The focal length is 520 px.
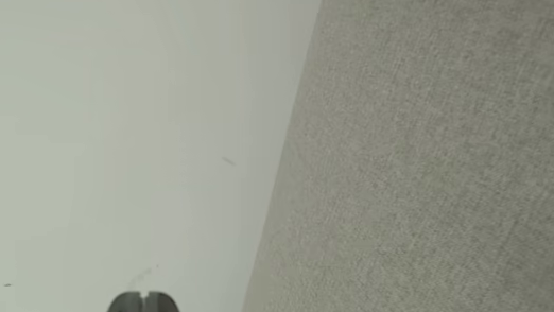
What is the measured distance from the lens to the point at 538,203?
0.170 meters

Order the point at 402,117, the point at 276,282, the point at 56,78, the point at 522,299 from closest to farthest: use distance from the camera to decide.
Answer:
the point at 522,299 < the point at 402,117 < the point at 276,282 < the point at 56,78

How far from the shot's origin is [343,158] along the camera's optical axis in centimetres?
29.1

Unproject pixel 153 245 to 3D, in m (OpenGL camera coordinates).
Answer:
(-0.149, -0.102, -0.604)

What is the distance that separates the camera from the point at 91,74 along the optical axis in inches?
21.08

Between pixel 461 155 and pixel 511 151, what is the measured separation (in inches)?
0.88

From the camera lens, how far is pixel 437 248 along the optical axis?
0.671ft

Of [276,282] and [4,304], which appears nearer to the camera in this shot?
[276,282]

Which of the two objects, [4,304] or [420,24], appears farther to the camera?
[4,304]

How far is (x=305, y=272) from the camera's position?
1.028 feet

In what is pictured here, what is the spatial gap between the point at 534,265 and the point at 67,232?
1.714ft

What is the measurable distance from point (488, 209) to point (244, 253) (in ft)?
1.524

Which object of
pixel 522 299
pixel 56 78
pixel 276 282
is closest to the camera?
pixel 522 299

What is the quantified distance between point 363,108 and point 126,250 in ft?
1.336

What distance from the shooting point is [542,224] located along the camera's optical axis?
167 mm

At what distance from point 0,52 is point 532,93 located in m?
0.491

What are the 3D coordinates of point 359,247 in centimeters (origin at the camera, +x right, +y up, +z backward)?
(3.6, -4.3, -25.6)

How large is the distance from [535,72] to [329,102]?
0.508 ft

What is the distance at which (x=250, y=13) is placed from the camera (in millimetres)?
552

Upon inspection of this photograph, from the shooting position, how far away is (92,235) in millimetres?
584

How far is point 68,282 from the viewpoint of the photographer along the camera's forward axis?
59.5 cm

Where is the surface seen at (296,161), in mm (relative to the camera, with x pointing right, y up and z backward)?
(9, -4, -369)
